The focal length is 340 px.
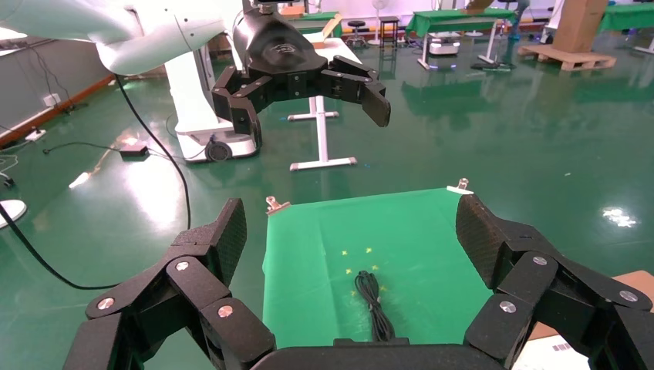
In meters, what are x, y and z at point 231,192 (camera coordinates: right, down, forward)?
(-0.390, 0.014, 1.345)

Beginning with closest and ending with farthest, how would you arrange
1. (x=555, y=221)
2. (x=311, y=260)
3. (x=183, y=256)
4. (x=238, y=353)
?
(x=238, y=353) → (x=183, y=256) → (x=311, y=260) → (x=555, y=221)

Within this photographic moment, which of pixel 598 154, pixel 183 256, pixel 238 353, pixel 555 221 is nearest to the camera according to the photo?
pixel 238 353

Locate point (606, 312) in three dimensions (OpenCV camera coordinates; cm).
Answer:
(7.1, 3.2, 8.5)

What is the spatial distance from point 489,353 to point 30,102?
331.1 centimetres

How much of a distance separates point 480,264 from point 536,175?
55.40 inches

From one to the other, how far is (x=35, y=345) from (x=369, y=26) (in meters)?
3.857

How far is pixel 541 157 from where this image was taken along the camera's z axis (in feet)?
4.710

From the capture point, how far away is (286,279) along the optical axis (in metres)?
0.620

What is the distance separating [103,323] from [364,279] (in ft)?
1.802

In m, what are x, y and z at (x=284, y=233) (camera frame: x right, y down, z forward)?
(-0.097, 0.096, 0.729)

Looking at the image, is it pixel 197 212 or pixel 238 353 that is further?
pixel 197 212

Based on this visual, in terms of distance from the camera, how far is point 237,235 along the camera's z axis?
13.6cm

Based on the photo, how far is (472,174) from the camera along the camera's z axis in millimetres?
1352

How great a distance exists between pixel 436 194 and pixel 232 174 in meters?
0.937

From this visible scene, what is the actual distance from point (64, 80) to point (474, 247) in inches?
141.50

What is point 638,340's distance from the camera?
0.075m

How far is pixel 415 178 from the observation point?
1351mm

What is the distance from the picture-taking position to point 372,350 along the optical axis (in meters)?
0.068

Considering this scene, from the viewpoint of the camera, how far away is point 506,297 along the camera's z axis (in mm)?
83

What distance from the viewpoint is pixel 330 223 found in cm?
75.0

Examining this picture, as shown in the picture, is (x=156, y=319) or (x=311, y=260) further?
(x=311, y=260)
